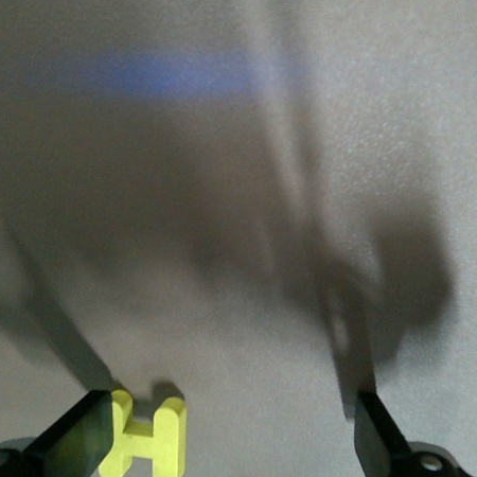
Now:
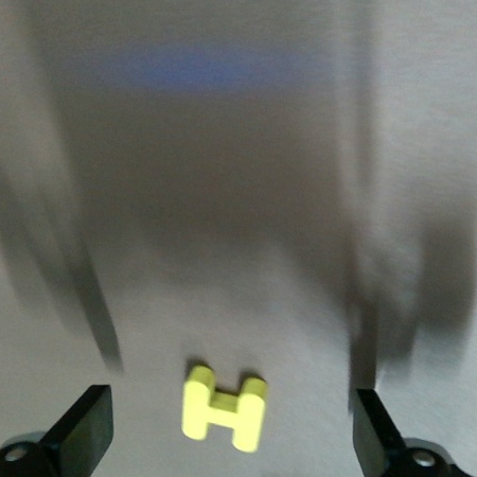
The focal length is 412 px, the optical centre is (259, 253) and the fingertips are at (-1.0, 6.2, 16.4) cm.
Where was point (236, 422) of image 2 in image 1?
[154, 449]
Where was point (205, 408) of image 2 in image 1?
[120, 437]
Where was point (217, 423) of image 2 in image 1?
[134, 455]
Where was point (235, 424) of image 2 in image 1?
[153, 452]
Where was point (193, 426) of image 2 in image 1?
[109, 465]
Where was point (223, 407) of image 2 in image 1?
[138, 432]
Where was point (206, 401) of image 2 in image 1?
[121, 428]
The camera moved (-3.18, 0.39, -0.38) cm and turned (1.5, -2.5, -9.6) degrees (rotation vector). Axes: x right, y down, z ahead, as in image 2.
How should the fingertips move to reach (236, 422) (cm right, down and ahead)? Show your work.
Match in image 1: (154, 449)
Lens distortion: small
With the camera's turn undone = (154, 449) rotated by (-1.5, 2.5, 9.6) degrees = (140, 441)
Parallax in x = 140 - 236 = -96 px
Pixels from centre = 140 - 259 = -119 px
Depth = (focal length · move right - pixels from centre · move ahead) / parallax = (412 · (-3.18) - (-119) · (-0.38)) / (-96) = (-1310.16 - 45.22) / (-96) = -1355.38 / (-96) = 14.1 cm
Right of the camera = (x - centre x) · depth / focal length = (236 - 259) · 14.1 / 412 = -0.8 cm
Down from the camera = (y - centre y) · depth / focal length = (422 - 253) · 14.1 / 412 = 5.8 cm
From the fingertips = (right, down, depth) - fingertips = (-0.8, 5.8, 14.1) - (-1.0, 6.2, 16.4) = (0.2, -0.4, -2.3) cm
Between the fingers? yes
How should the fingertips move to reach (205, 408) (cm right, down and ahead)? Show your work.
Match in image 1: (120, 437)
Lens distortion: small
With the camera's turn undone = (120, 437) rotated by (-1.5, 2.5, 9.6) degrees = (109, 423)
Parallax in x = 109 - 205 = -96 px
Pixels from centre = 109 - 259 = -150 px
Depth = (focal length · move right - pixels from centre · move ahead) / parallax = (412 · (-3.18) - (-150) · (-0.38)) / (-96) = (-1310.16 - 57) / (-96) = -1367.16 / (-96) = 14.2 cm
Right of the camera = (x - centre x) · depth / focal length = (205 - 259) · 14.2 / 412 = -1.9 cm
Down from the camera = (y - centre y) · depth / focal length = (408 - 253) · 14.2 / 412 = 5.3 cm
From the fingertips = (right, down, depth) - fingertips = (-1.9, 5.3, 14.2) - (-1.0, 6.2, 16.4) = (-0.9, -0.9, -2.2) cm
Between the fingers? maybe
